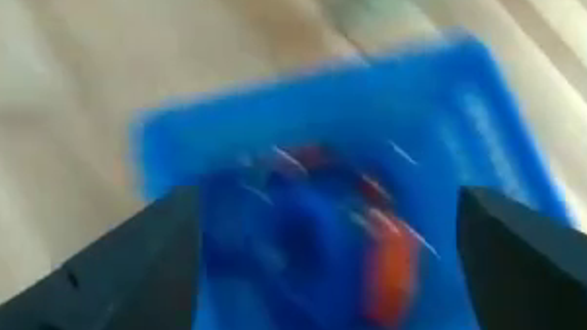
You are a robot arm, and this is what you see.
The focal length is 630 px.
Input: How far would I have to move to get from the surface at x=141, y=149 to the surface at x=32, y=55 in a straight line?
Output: About 101 mm, straight-line.
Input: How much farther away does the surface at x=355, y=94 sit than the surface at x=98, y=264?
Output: by 195 mm
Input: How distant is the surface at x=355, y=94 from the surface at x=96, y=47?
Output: That's roughly 128 mm.
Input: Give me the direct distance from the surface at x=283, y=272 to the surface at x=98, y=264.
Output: Close to 190 mm.
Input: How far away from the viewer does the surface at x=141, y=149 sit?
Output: It's 232 mm away.
